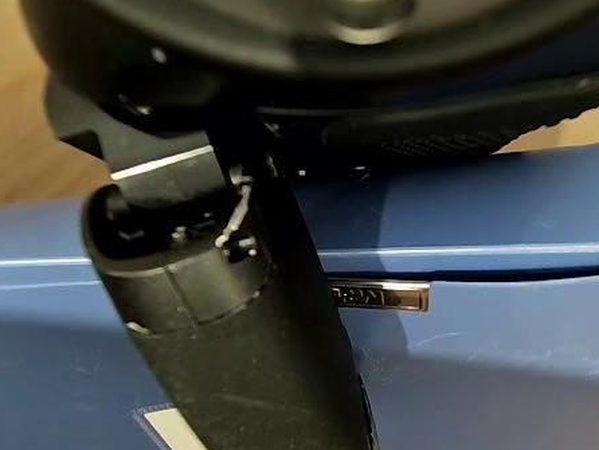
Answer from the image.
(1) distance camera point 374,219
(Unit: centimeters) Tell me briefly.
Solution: Point 374,219 sits 8.6 cm from the camera.
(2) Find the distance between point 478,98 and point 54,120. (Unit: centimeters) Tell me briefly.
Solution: The direct distance between point 478,98 and point 54,120 works out to 6.2 cm.
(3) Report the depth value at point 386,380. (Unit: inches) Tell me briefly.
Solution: Point 386,380 has a depth from the camera of 3.8 in.
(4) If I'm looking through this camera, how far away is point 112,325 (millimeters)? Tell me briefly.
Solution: Looking through the camera, point 112,325 is about 97 mm away.
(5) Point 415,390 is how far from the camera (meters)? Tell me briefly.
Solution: The camera is separated from point 415,390 by 0.096 m.
